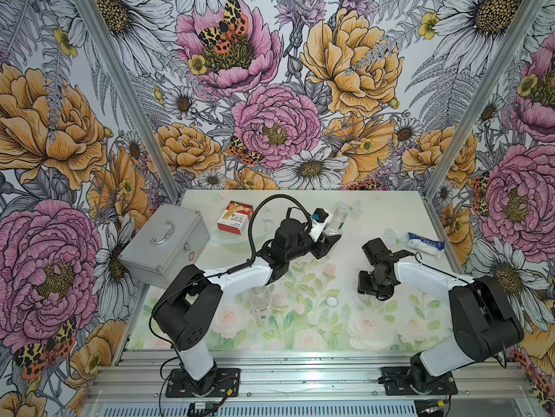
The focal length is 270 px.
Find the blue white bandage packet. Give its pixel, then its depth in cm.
(435, 248), 101.6 cm
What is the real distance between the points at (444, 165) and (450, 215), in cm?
21.6
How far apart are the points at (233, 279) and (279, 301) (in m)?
0.42
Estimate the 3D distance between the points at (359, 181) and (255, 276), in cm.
80.8
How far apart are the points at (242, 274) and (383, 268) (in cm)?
36.1
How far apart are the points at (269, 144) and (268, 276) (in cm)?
61.8
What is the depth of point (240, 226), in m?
1.07
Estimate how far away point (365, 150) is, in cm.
110.2
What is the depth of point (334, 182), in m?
1.24
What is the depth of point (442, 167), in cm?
114.0
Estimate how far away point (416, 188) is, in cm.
128.1
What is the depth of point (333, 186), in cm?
124.9
